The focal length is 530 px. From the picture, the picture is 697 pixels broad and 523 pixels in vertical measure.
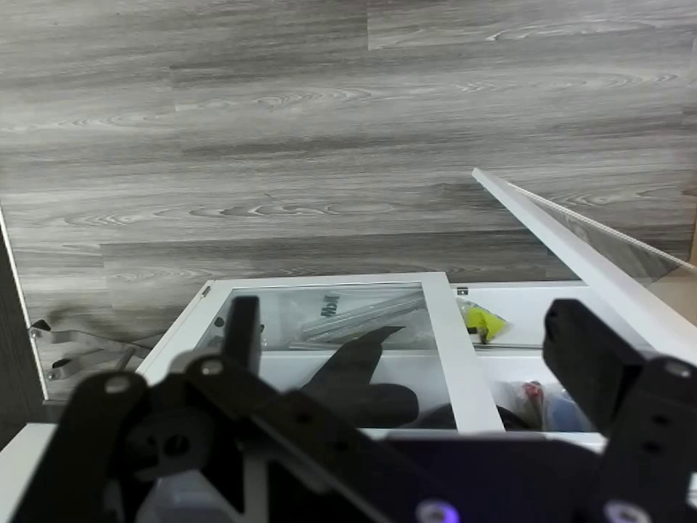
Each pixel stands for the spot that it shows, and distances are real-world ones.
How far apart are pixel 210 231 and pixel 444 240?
25.95 inches

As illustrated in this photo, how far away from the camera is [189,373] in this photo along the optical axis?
11.1 cm

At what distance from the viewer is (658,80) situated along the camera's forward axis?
1340 mm

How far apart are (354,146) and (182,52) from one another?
0.511 meters

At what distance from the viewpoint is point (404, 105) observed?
137.9 centimetres

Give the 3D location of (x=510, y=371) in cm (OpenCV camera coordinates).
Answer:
(33.0, 22.7, 112.5)

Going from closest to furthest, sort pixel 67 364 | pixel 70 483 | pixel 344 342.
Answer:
pixel 70 483
pixel 344 342
pixel 67 364

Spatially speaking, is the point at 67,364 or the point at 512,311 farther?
the point at 67,364

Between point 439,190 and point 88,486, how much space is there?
55.52 inches

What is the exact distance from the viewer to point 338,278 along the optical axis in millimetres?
1409

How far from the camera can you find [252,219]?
4.890ft

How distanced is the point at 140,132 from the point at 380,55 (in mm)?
677

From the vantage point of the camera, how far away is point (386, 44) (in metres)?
1.337

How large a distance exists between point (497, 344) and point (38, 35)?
145.1 centimetres

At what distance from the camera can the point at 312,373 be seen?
1.082 meters

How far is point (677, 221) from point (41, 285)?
1.812 m

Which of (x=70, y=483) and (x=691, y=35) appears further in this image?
(x=691, y=35)

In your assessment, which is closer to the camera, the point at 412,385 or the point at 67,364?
the point at 412,385

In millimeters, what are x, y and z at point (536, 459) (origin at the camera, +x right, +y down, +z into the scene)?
(32, 34, 94)

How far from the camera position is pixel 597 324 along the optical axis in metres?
0.144

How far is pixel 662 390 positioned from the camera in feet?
0.374

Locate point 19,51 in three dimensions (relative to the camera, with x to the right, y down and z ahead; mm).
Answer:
(-890, -568, 1379)

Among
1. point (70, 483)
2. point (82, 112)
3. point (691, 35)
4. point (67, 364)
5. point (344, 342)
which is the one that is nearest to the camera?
point (70, 483)
